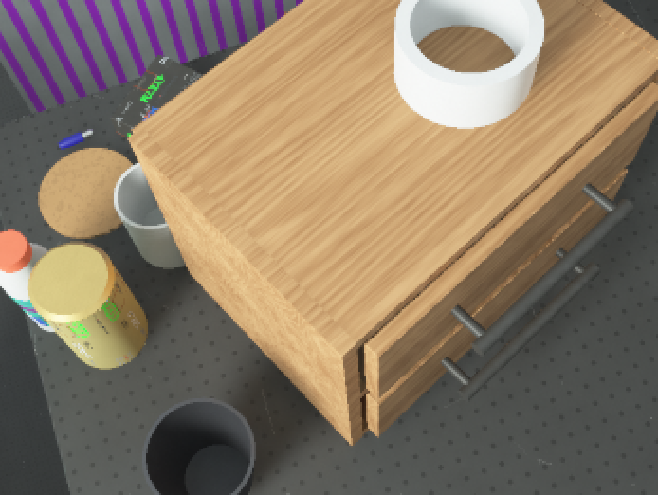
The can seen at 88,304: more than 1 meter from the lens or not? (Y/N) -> N
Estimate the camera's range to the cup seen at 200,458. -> 0.749 meters
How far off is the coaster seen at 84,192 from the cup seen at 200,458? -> 0.277 meters
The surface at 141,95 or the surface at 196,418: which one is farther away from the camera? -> the surface at 141,95
